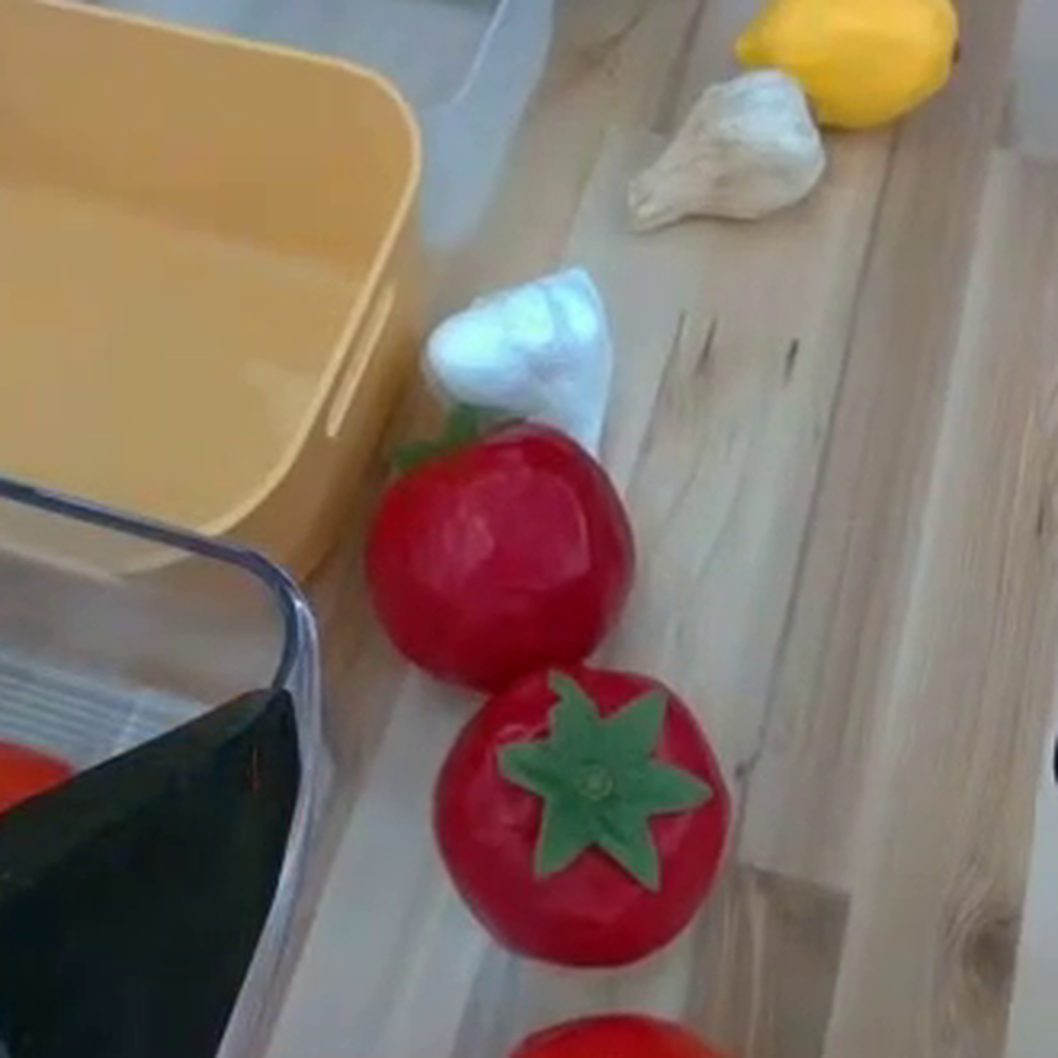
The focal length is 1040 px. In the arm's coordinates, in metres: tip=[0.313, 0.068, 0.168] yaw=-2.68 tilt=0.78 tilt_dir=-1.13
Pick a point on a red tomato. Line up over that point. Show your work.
Red tomato: pixel (578, 796)
Spot straight below the gripper: (626, 889)
Gap right in the image ~ -0.010 m
Gap up in the image ~ 0.018 m
Image right, in the arm's axes = (cos(yaw), sin(yaw)) = (cos(-2.68), sin(-2.68)) = (-0.895, -0.445)
Image up, in the arm's axes = (-sin(yaw), cos(yaw)) = (0.445, -0.895)
Move = gap right * image right + gap up * image up = -0.010 * (-0.895, -0.445) + 0.018 * (0.445, -0.895) = (0.017, -0.012) m
Goal = tip + move = (0.313, 0.068) + (0.017, -0.012) = (0.330, 0.056) m
Length of the move = sqrt(0.017**2 + (-0.012)**2) = 0.021 m
Already lined up (within 0.02 m)? 0.021 >= 0.02, so no
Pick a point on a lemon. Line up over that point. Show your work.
Lemon: pixel (854, 33)
Spot straight below the gripper: (626, 889)
Gap right in the image ~ 0.078 m
Gap up in the image ~ 0.263 m
Image right, in the arm's axes = (cos(yaw), sin(yaw)) = (cos(-2.68), sin(-2.68)) = (-0.895, -0.445)
Image up, in the arm's axes = (-sin(yaw), cos(yaw)) = (0.445, -0.895)
Move = gap right * image right + gap up * image up = 0.078 * (-0.895, -0.445) + 0.263 * (0.445, -0.895) = (0.047, -0.270) m
Goal = tip + move = (0.313, 0.068) + (0.047, -0.270) = (0.360, -0.202) m
Length of the move = sqrt(0.047**2 + (-0.270)**2) = 0.274 m
Already lined up (within 0.02 m)? 0.274 >= 0.02, so no
